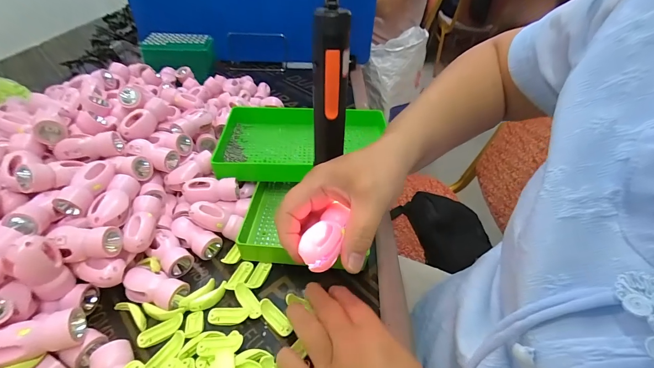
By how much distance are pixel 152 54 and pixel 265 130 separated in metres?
0.318

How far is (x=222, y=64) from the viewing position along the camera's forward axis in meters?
0.831

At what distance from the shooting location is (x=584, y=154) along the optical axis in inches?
6.96

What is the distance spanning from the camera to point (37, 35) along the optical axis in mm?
1324

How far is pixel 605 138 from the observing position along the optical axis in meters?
0.176

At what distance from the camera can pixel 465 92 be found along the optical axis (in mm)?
332

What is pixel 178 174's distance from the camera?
0.396 meters

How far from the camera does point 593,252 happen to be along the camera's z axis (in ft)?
0.537

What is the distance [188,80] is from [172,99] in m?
0.098

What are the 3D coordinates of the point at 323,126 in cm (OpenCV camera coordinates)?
(-0.4, -6.0, 31.8)

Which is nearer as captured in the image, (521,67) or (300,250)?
(300,250)

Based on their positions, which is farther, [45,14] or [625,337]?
[45,14]

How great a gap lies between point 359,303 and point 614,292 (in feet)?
0.609

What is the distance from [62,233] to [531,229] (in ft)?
1.283

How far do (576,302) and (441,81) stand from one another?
26.0 centimetres

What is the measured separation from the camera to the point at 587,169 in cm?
17.4

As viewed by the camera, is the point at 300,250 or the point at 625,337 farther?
the point at 300,250

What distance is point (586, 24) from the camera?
23.7 centimetres

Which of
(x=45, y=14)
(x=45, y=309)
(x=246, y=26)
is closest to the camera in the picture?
(x=45, y=309)

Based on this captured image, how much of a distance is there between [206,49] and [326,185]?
0.501m

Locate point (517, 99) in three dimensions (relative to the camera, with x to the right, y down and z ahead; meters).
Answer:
(0.222, -0.098, 0.359)

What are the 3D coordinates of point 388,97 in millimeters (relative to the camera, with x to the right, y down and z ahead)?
(197, -278, 989)

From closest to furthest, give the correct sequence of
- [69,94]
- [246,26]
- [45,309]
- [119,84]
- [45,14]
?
[45,309], [69,94], [119,84], [246,26], [45,14]
